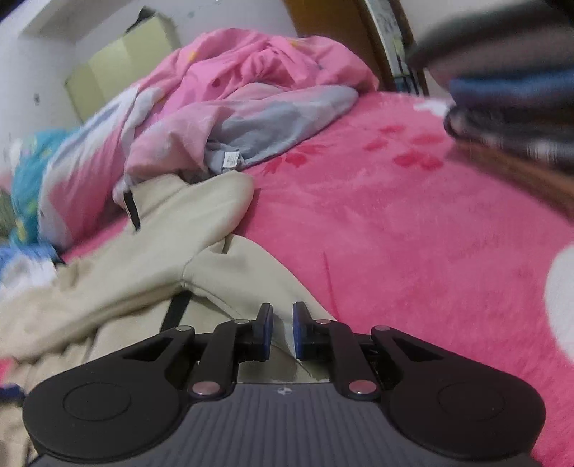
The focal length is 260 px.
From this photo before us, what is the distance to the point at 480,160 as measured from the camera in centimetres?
20.9

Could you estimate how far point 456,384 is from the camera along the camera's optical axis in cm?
5.1

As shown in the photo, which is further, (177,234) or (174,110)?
(174,110)

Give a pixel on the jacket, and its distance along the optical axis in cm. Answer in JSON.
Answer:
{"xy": [201, 252], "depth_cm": 18.4}

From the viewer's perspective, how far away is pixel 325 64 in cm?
69.1

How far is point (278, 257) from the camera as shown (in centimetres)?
20.6

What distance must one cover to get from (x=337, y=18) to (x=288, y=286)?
7.904ft

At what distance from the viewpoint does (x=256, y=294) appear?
14.3cm

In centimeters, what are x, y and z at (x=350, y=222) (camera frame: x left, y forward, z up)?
(-5.2, 21.1, 1.9)

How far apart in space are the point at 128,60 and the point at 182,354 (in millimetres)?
2340

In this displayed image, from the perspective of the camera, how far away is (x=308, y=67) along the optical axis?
0.69 m

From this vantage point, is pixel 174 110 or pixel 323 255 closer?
pixel 323 255

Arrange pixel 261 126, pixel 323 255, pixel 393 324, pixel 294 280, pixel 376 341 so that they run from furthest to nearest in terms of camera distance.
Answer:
pixel 261 126 > pixel 323 255 > pixel 294 280 > pixel 393 324 > pixel 376 341

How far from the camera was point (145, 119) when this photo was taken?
0.56 meters

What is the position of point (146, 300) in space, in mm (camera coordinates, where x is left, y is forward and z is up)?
(98, 168, -38)

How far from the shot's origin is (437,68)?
0.18 m

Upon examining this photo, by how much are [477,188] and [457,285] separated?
0.378ft

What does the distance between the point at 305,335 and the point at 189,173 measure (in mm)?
438
